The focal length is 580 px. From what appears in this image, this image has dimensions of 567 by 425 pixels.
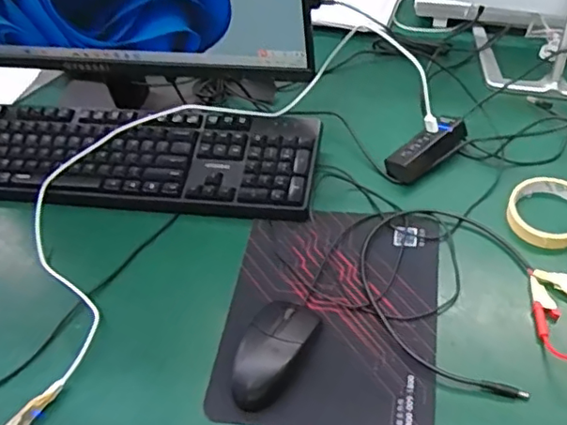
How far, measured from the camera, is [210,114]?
749 mm

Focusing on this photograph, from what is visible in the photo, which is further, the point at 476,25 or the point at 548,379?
the point at 476,25

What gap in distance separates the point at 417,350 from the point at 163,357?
0.25 metres

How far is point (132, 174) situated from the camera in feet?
2.36

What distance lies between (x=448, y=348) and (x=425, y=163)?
0.785 ft

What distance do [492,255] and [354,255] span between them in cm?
15.0

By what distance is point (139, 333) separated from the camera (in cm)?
60.4

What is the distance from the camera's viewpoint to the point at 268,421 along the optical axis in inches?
20.50

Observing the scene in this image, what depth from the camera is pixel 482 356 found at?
53.5cm

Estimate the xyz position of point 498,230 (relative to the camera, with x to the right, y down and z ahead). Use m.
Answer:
(0.243, 0.021, 0.633)

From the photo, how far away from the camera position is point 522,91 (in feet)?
2.48

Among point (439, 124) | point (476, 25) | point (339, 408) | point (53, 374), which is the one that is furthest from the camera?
point (476, 25)

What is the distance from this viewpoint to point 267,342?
1.756 ft

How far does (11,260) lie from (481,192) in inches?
22.04

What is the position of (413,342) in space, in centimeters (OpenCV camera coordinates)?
(12.9, 12.9, 55.0)

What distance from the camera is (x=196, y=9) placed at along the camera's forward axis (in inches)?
24.90

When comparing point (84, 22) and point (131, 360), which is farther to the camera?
point (84, 22)

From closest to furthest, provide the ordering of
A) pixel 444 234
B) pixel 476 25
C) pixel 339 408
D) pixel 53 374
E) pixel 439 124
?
1. pixel 339 408
2. pixel 53 374
3. pixel 444 234
4. pixel 439 124
5. pixel 476 25

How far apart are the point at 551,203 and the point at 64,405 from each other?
561mm

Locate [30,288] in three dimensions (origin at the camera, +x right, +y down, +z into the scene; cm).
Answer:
(-27.4, 8.6, 65.4)

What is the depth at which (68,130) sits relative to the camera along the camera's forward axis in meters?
0.78

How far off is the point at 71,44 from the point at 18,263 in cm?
26.1

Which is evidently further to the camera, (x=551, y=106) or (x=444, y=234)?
(x=551, y=106)
